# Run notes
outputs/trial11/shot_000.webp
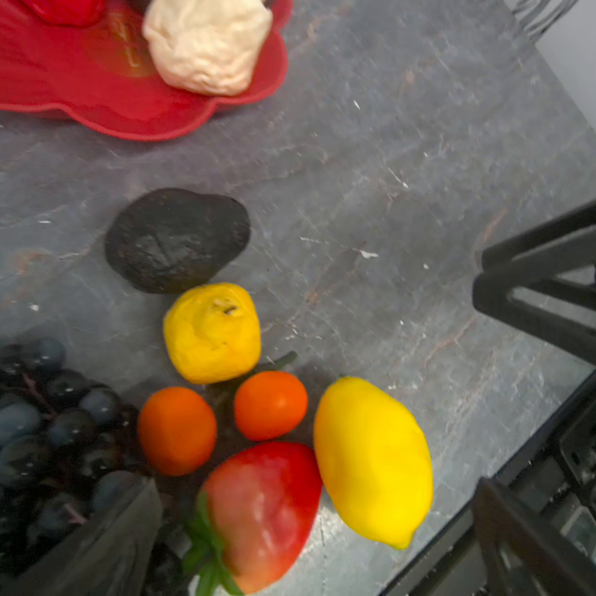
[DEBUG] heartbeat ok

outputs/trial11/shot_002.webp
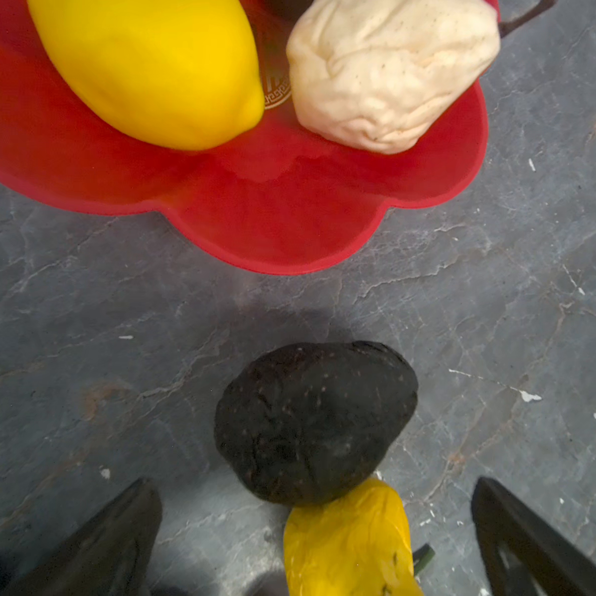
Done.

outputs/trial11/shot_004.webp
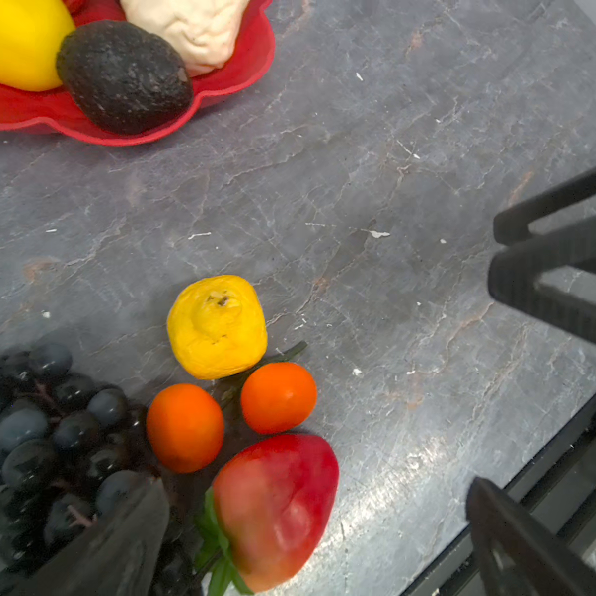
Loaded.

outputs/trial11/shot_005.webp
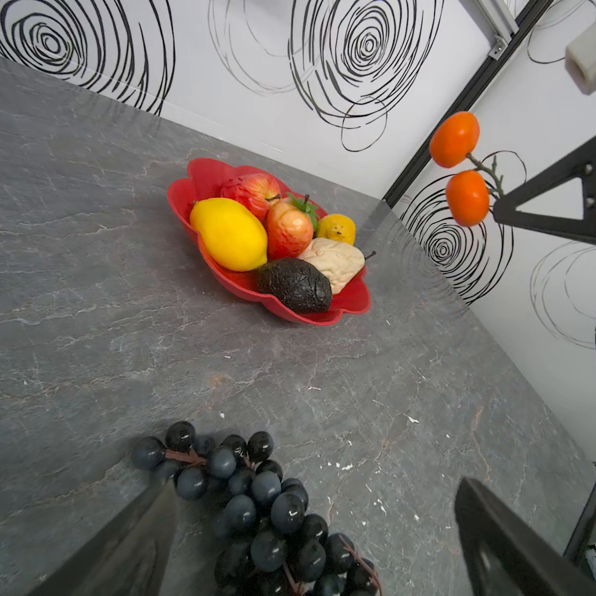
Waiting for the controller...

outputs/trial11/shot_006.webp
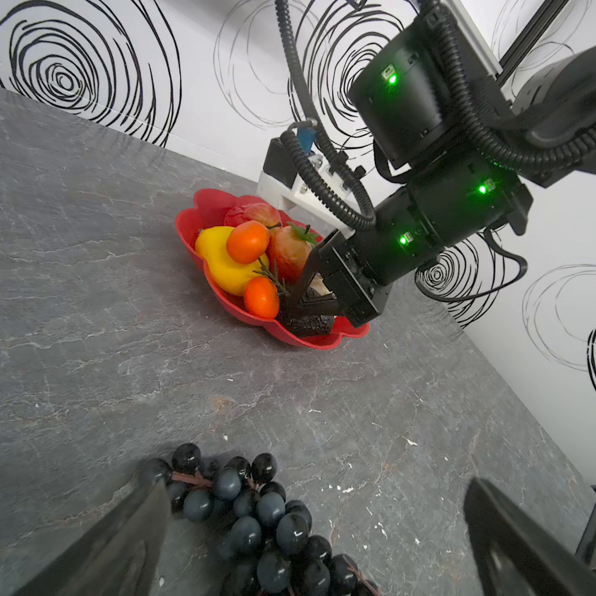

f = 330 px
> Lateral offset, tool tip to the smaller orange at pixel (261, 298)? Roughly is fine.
50 mm to the left
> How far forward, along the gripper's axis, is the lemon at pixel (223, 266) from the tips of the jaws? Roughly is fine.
253 mm
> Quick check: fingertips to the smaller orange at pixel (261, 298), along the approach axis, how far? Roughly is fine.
228 mm
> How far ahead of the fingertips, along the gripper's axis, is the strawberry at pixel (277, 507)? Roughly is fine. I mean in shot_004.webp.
38 mm
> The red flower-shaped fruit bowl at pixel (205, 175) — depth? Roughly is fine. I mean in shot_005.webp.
389 mm
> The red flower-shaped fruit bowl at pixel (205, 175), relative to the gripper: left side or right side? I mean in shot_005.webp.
left
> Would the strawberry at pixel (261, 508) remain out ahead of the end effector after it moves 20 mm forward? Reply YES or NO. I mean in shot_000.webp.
YES
